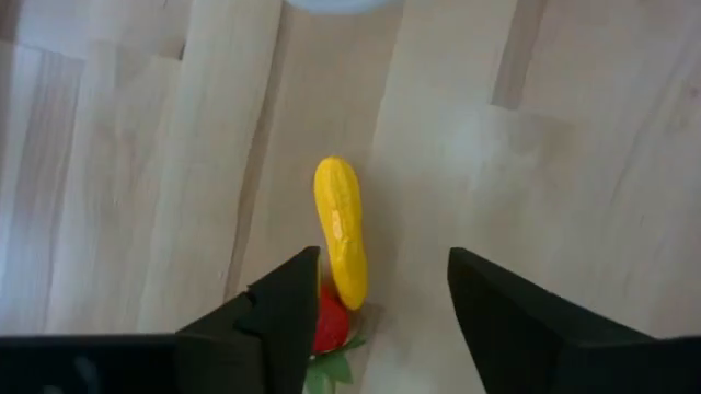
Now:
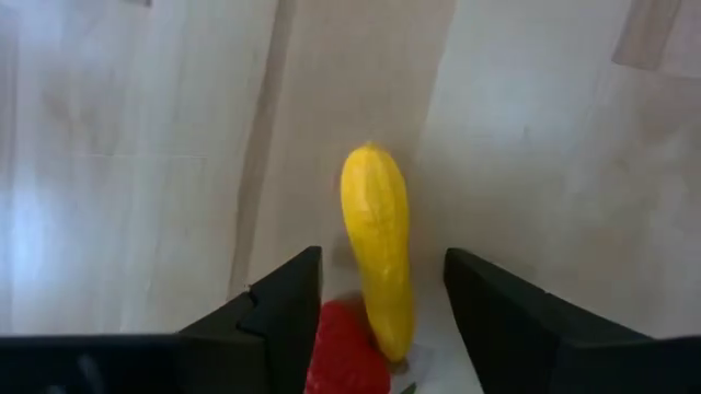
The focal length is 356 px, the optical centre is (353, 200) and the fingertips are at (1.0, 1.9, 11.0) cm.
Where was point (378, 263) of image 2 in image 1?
[339, 236]
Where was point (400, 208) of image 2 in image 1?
[355, 198]
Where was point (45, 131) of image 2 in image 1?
[95, 150]
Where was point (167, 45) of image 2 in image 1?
[191, 88]
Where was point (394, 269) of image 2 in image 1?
[351, 241]
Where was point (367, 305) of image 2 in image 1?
[333, 268]
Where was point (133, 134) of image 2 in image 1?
[163, 150]
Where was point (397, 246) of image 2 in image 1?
[353, 225]
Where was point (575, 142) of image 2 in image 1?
[472, 156]
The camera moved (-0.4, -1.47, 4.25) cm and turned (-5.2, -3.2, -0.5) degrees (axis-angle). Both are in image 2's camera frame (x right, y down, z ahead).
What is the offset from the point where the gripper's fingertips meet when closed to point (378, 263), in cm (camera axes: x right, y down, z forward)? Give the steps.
In image 1: (339, 236)
Lens distortion: small
With the camera's turn undone = (339, 236) rotated by (5.2, 3.2, 0.5) degrees = (359, 204)
Disparity in y = 204 - 263 = -59 px
Pixels from centre = 204 - 200 = 4 px
Depth = (focal length * move down - pixels from centre * move ahead) / disparity = (356 * (-1.47) - 4 * 4.25) / (-59) = (-523.32 - 17) / (-59) = -540.32 / (-59) = 9.2 cm
Right of the camera = (x - centre x) * depth / focal length = (378 - 353) * 9.2 / 356 = 0.6 cm
Down from the camera = (y - centre y) * depth / focal length = (263 - 200) * 9.2 / 356 = 1.6 cm
Offset = (right, down, depth) - fingertips = (0.6, 1.6, 9.2) - (1.0, 1.9, 11.0) = (-0.4, -0.3, -1.8) cm
If I closed now, would that point be between the fingertips? yes
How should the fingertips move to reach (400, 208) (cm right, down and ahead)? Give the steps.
In image 1: (355, 198)
Lens distortion: small
With the camera's turn undone = (355, 198) rotated by (5.2, 3.2, 0.5) degrees = (375, 166)
Disparity in y = 166 - 208 = -42 px
Pixels from centre = 166 - 200 = -34 px
Depth = (focal length * move down - pixels from centre * move ahead) / disparity = (356 * (-1.47) - (-34) * 4.25) / (-42) = (-523.32 - (-144.5)) / (-42) = -378.82 / (-42) = 9.0 cm
Right of the camera = (x - centre x) * depth / focal length = (400 - 353) * 9.0 / 356 = 1.2 cm
Down from the camera = (y - centre y) * depth / focal length = (208 - 200) * 9.0 / 356 = 0.2 cm
Offset = (right, down, depth) - fingertips = (1.2, 0.2, 9.0) - (1.0, 1.9, 11.0) = (0.2, -1.7, -2.0) cm
If I closed now, would that point be between the fingertips? no
